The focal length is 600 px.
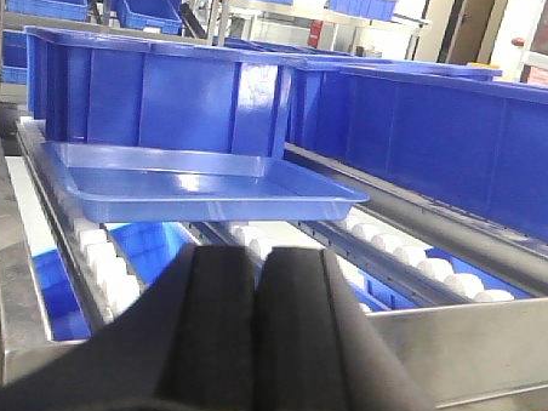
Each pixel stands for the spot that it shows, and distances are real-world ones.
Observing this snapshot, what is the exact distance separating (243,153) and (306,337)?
0.766 m

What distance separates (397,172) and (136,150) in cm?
38.0

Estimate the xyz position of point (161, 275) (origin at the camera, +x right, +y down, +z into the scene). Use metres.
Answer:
(-0.019, 0.012, 0.102)

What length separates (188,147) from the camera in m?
0.815

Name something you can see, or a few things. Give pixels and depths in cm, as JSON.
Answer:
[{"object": "shallow light-blue plastic tray", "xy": [204, 182], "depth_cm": 72.6}, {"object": "deep dark-blue bin", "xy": [155, 90], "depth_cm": 77.8}, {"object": "steel rack shelf", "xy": [501, 347], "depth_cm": 45.8}]

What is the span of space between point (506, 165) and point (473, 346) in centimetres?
34.8

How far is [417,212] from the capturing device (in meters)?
0.774

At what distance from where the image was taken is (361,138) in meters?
0.952

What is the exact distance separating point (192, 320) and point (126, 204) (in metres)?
0.471

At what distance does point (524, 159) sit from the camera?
0.711 meters

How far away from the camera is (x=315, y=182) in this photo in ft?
2.363

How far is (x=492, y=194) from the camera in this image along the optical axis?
0.747 meters

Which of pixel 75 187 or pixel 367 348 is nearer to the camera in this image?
pixel 367 348

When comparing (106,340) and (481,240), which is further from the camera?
(481,240)

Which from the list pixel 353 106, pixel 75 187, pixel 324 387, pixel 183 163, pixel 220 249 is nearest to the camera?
pixel 324 387

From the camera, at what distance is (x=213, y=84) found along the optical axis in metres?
0.810

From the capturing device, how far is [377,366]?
8.4cm

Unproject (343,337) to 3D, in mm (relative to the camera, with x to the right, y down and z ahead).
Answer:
(10, 19, 89)
